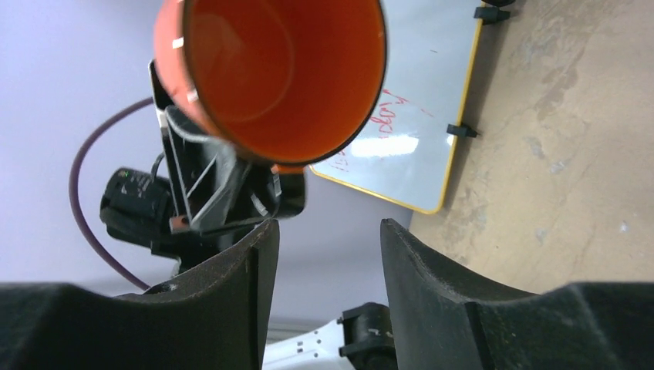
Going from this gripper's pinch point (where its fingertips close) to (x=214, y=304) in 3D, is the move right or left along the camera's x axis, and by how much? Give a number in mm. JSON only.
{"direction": "left", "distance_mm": 23}

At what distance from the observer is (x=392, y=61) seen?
20.06 inches

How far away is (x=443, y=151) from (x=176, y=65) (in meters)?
0.434

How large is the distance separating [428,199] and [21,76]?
739 millimetres

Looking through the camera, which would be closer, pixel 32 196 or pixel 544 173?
pixel 544 173

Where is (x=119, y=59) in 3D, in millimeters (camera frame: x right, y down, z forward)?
(-377, -231, 586)

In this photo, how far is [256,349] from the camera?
0.338 ft

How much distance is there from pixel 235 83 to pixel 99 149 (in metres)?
0.606

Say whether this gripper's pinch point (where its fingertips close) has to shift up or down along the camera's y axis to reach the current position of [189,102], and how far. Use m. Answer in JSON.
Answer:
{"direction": "up", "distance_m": 0.051}

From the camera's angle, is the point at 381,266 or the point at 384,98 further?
the point at 381,266

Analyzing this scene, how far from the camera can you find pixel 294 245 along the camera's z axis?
73.6cm

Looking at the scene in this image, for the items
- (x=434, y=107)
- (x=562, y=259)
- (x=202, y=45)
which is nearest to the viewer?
(x=202, y=45)

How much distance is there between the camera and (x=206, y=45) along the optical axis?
17.1 cm

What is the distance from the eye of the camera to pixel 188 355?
2.37 inches

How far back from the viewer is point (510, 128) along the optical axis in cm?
40.0

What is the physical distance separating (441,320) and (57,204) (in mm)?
846

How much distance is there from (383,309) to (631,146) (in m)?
0.333

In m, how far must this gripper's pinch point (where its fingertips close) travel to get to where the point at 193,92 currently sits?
0.077

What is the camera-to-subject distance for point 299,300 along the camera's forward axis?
31.13 inches

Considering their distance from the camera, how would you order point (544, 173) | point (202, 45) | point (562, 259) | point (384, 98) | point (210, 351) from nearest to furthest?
point (210, 351) → point (202, 45) → point (562, 259) → point (544, 173) → point (384, 98)

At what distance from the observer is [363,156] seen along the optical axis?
1.930 ft

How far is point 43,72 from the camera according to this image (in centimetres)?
58.7

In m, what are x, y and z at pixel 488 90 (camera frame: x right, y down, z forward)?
(0.212, -0.137, 0.455)

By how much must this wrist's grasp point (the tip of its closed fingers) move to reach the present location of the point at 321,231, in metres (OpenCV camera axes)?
(-0.025, 0.074, 0.580)

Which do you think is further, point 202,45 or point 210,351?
point 202,45

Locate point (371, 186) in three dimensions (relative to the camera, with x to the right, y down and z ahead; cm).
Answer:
(6.8, -0.8, 59.7)

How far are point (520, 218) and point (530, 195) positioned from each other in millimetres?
29
